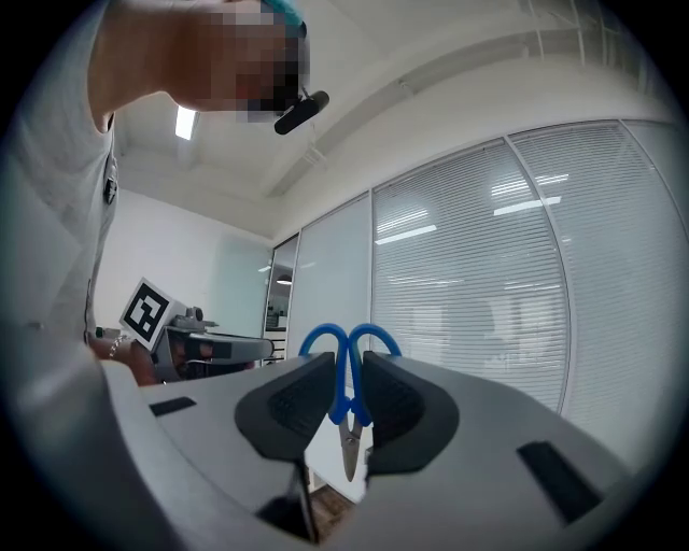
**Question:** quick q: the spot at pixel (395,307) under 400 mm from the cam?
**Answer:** nope

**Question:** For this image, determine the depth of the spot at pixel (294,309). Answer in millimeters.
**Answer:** 1674

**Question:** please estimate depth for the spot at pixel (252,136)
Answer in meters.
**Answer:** 1.63

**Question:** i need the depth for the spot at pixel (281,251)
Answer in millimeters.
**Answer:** 2369

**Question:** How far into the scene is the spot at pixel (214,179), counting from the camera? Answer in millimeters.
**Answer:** 1891

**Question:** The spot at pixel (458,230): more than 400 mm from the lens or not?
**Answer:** yep

